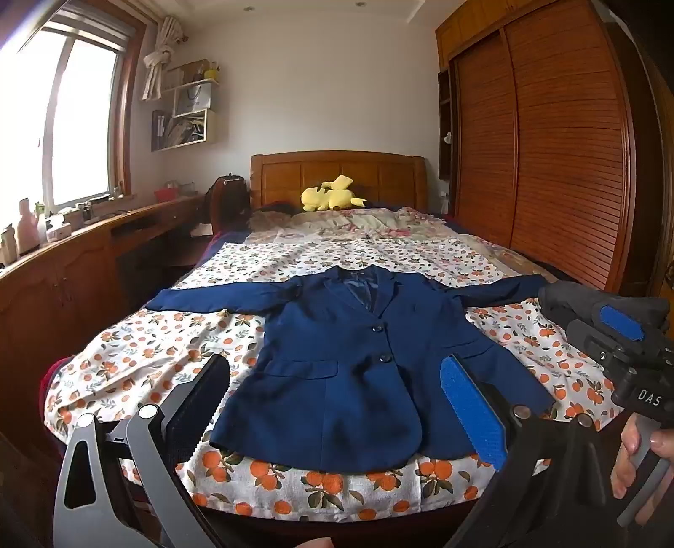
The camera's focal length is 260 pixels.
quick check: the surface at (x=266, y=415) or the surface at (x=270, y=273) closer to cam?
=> surface at (x=266, y=415)
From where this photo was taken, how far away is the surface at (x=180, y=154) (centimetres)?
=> 185.5
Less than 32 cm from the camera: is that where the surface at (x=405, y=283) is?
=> No
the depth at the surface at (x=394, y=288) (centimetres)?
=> 75.0
